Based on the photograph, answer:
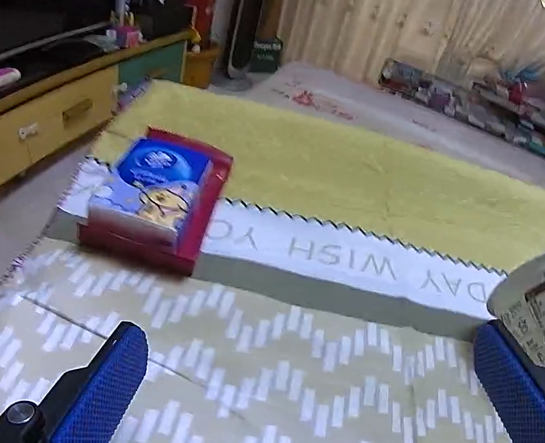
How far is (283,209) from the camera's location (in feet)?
0.880

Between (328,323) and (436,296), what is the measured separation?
78 mm

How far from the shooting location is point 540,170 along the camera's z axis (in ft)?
6.423

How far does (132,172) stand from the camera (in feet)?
0.719

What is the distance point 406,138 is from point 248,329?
1.827m

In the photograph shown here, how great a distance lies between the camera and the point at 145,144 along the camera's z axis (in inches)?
9.59

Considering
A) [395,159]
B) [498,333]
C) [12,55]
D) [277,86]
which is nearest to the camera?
[498,333]

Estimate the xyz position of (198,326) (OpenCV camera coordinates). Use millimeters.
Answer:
(-36, 50, 186)

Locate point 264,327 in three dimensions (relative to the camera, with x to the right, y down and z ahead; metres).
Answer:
(-0.004, 0.052, 0.194)

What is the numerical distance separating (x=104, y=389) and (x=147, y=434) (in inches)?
2.80

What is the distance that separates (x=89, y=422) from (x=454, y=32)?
9.729 ft

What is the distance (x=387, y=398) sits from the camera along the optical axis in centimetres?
17.3

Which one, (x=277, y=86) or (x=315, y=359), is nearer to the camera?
(x=315, y=359)

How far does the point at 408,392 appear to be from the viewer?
17.7 cm

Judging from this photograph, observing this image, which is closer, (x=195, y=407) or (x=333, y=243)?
(x=195, y=407)

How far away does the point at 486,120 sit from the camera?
2193 millimetres

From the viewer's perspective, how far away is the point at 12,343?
0.151 meters

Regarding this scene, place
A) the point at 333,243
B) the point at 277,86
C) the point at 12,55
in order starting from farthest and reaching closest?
the point at 277,86 > the point at 12,55 > the point at 333,243

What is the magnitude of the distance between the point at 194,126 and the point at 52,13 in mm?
1610

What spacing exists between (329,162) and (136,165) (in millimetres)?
150

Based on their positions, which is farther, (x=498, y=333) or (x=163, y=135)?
(x=163, y=135)

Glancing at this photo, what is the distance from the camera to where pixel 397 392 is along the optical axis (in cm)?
17.6

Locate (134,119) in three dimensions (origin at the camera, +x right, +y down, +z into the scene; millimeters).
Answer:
(-107, -78, 293)
